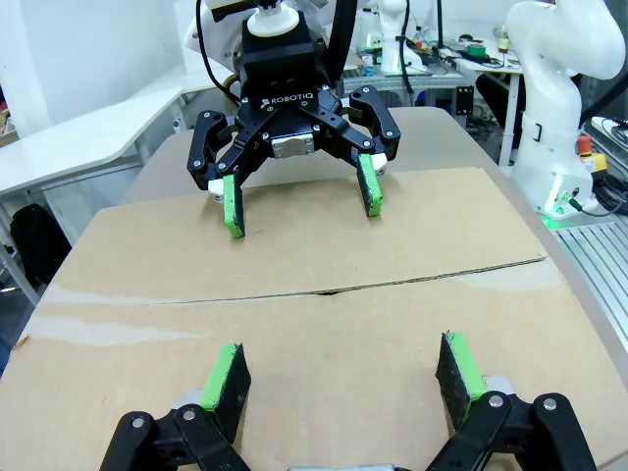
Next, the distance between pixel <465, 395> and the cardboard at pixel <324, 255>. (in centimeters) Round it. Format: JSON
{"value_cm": 13}

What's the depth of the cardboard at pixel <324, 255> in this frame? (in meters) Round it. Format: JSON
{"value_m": 0.21}

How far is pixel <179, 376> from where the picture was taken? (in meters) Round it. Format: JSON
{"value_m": 0.15}

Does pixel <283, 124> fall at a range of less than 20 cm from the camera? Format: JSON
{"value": false}

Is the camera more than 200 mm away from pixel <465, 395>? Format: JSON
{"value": false}

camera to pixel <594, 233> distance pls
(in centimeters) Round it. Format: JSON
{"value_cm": 53}

